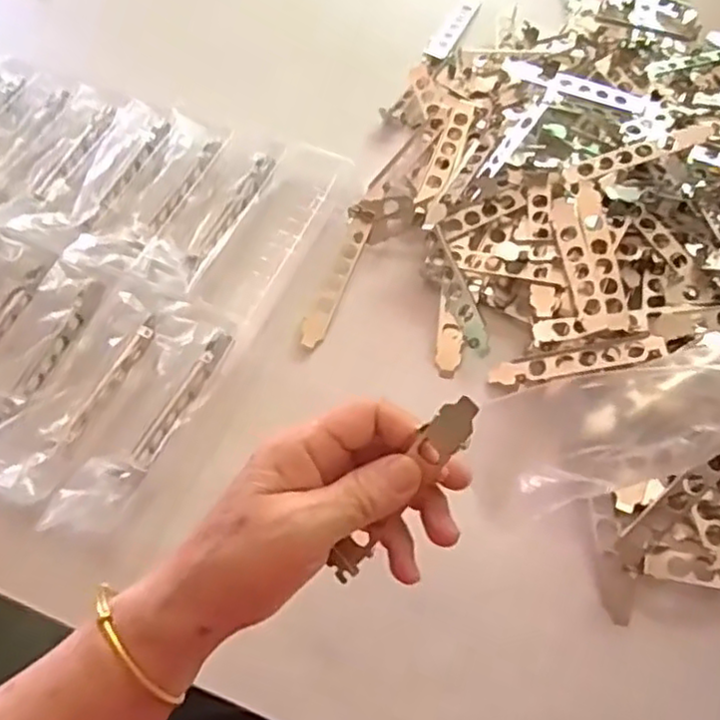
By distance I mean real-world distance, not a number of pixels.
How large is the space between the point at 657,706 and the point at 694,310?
248 millimetres

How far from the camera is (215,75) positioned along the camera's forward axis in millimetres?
731

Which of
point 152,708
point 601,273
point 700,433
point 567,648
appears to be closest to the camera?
point 700,433

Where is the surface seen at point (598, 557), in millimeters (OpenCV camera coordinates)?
(148, 122, 432)

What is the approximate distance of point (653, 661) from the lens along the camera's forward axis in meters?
0.410

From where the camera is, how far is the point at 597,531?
439mm

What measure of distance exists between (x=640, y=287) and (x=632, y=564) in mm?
196

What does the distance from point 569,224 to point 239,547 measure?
341 millimetres

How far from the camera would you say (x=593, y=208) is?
0.508 metres

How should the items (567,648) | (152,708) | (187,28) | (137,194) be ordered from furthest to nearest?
(187,28) > (137,194) > (567,648) > (152,708)

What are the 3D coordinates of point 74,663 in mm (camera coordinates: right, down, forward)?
(-129, 138, 332)

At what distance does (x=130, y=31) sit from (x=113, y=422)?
0.461 meters

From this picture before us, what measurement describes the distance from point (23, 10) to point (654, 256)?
0.664m

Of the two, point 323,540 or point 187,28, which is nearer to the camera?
point 323,540

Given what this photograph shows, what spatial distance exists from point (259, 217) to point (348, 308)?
0.116m

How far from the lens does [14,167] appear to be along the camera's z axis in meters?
0.598

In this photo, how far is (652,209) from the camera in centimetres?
50.5

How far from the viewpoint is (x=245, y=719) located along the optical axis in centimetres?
48.7

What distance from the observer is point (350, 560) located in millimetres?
368

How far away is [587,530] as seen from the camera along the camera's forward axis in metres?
0.438

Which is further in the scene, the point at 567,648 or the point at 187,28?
the point at 187,28

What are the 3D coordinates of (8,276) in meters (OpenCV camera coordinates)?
(-0.262, -0.063, 0.534)

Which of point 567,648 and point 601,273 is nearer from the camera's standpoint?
point 567,648
